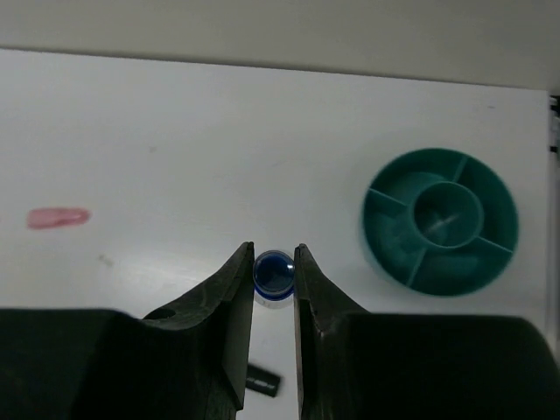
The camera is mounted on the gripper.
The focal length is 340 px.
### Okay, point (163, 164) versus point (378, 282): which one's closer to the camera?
Point (378, 282) is nearer the lens.

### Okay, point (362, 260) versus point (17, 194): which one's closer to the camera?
Point (362, 260) is nearer the lens.

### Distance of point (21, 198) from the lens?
About 50.2 centimetres from the camera.

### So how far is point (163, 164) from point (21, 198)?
Roughly 22.3 centimetres.

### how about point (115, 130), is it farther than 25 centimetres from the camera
Yes

